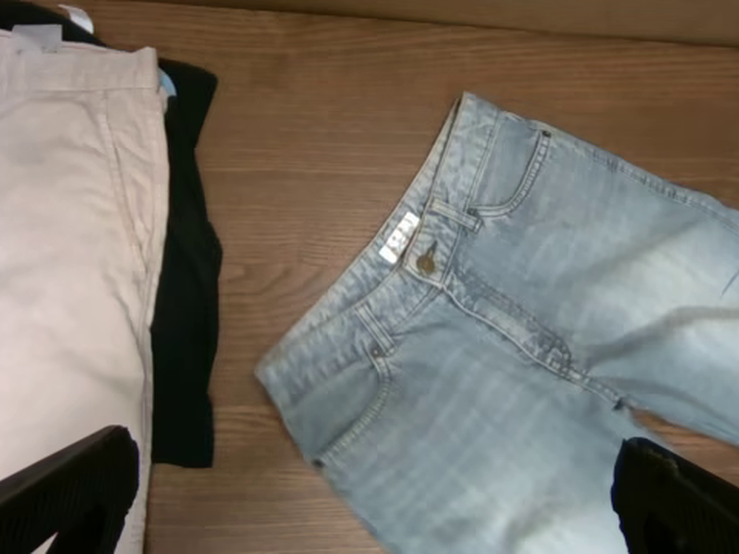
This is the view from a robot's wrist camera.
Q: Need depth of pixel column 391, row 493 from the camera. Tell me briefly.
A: Along the camera's viewing axis, pixel column 391, row 493 is 0.435 m out.
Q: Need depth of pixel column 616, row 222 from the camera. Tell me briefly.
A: Along the camera's viewing axis, pixel column 616, row 222 is 0.498 m out.
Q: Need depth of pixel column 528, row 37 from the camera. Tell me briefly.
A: Along the camera's viewing axis, pixel column 528, row 37 is 0.519 m out.
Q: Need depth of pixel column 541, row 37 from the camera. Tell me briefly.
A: Along the camera's viewing axis, pixel column 541, row 37 is 0.521 m out.
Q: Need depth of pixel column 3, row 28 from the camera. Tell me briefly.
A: Along the camera's viewing axis, pixel column 3, row 28 is 0.429 m out.
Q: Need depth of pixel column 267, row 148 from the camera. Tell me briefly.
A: Along the camera's viewing axis, pixel column 267, row 148 is 0.471 m out.
